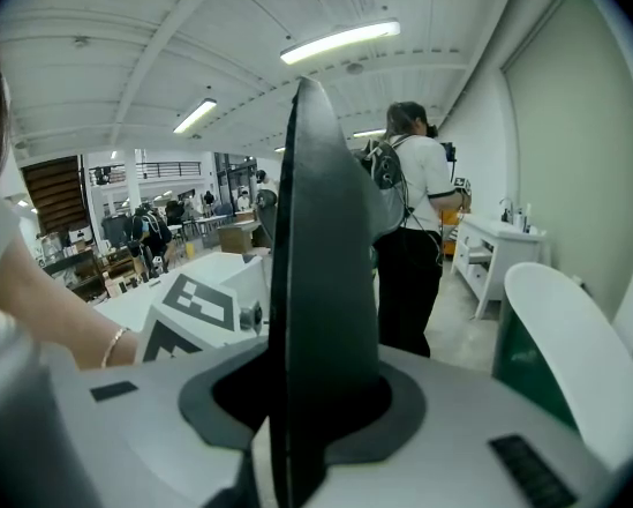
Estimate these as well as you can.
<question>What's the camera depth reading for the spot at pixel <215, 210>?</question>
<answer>16.3 ft</answer>
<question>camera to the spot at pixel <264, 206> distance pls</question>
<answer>4.5 ft</answer>
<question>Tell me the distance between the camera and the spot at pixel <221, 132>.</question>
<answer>10.6 ft</answer>
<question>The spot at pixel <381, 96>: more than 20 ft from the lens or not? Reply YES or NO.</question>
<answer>NO</answer>
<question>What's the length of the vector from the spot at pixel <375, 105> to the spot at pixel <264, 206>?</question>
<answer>11.5 ft</answer>
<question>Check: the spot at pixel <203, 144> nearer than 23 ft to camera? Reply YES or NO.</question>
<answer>YES</answer>
